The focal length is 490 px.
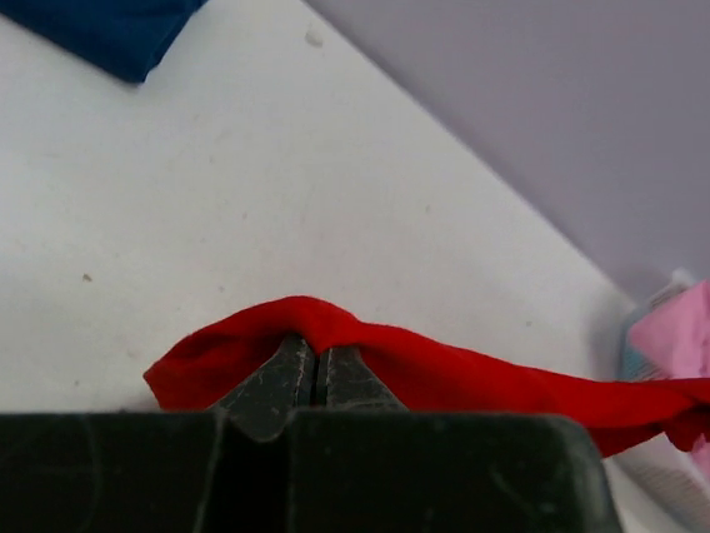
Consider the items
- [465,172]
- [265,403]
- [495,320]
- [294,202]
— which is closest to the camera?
[265,403]

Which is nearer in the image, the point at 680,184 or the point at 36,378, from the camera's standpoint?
the point at 36,378

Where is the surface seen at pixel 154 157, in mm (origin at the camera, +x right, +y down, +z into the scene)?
(-176, -96, 427)

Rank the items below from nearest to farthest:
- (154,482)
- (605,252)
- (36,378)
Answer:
1. (154,482)
2. (36,378)
3. (605,252)

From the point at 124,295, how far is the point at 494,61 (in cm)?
55.0

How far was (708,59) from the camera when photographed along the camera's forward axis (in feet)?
1.90

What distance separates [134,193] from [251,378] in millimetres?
358

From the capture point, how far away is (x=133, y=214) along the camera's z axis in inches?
15.60

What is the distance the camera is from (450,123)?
71.6 centimetres

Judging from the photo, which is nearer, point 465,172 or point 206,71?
point 206,71

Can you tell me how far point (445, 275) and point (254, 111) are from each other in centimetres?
27.9

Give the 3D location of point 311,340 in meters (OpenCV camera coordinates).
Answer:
(-0.011, 0.019, 0.123)

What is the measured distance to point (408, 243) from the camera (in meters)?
0.56

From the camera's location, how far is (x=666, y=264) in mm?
806

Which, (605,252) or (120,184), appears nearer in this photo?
(120,184)

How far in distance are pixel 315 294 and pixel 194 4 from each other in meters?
0.32

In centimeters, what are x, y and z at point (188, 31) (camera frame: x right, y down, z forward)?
(-17.3, -24.2, 50.5)

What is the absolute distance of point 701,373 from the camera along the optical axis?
0.61 meters

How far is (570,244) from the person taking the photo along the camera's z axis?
0.76 metres

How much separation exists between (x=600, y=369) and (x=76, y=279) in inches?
25.26

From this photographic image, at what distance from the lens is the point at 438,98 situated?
71.3cm

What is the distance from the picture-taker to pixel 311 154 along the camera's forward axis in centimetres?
53.3

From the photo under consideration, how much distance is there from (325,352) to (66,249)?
1.054ft
